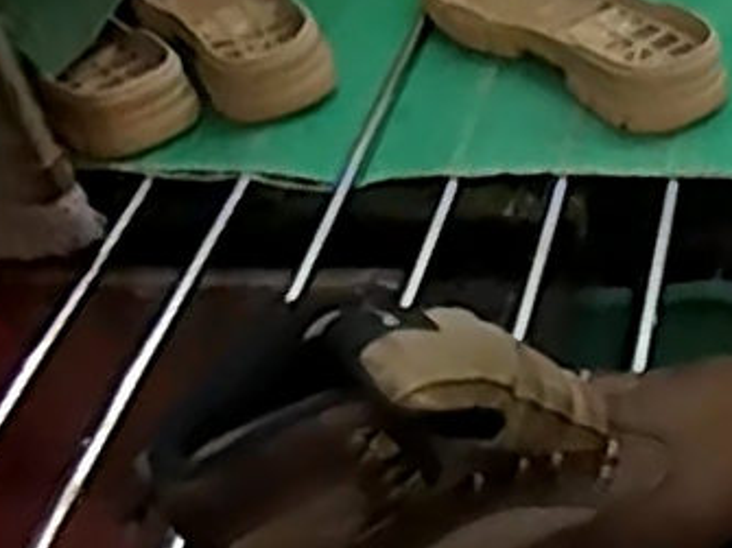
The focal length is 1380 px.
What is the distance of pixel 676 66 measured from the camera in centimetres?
86.7

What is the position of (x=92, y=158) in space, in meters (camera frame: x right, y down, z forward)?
(-0.169, -0.072, 0.944)

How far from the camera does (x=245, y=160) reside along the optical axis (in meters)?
0.958

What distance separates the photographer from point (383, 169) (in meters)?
0.911

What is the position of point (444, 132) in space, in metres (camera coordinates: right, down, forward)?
(0.055, -0.094, 0.938)

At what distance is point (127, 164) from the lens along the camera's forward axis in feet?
3.121

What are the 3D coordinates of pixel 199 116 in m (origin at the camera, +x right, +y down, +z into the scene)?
(-0.105, -0.103, 0.967)

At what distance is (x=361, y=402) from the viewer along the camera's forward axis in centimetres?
52.5

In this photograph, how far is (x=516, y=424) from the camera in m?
0.552

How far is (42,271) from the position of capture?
928 millimetres

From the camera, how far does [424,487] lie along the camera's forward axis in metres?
0.552

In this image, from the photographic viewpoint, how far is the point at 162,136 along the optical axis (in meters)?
0.957
